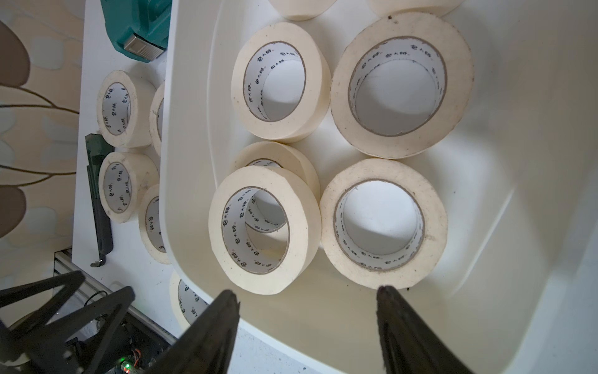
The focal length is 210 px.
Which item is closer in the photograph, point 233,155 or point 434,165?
point 434,165

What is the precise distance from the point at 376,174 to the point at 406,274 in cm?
8.6

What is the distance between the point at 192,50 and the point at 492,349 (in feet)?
1.145

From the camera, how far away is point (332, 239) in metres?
0.207

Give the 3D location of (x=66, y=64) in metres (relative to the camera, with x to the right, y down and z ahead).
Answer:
(-0.513, -0.243, 0.456)

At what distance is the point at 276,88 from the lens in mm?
266

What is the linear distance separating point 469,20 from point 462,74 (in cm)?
7.1

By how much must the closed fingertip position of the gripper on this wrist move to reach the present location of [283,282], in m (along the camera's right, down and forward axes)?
(-0.017, 0.034, 0.098)

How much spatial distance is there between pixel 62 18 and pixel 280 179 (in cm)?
63.2

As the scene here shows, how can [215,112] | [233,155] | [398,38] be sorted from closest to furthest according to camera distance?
[398,38], [215,112], [233,155]

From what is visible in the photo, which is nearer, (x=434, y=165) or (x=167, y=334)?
(x=434, y=165)

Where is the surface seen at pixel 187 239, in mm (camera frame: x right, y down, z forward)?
(-130, 59, 240)

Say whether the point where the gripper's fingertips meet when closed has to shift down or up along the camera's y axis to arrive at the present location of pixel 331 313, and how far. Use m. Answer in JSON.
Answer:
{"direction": "down", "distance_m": 0.066}

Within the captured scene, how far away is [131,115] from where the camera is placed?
13.20 inches

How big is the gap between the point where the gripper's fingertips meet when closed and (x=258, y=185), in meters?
0.123

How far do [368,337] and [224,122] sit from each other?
27.0cm

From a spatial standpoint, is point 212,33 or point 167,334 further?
point 167,334

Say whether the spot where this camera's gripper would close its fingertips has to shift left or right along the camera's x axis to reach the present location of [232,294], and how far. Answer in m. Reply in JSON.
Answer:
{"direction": "left", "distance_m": 0.031}

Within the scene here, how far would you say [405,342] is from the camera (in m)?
0.070

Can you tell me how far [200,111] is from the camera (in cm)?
24.9

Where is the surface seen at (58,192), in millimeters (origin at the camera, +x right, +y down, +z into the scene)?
(-569, 20, 489)

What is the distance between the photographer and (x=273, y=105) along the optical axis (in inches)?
10.56

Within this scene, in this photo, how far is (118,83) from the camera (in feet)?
1.118

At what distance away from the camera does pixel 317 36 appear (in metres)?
0.243

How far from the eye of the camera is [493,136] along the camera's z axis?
187 mm

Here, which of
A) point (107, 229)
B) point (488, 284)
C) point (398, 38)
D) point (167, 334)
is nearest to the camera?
point (488, 284)

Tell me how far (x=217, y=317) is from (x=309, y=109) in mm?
183
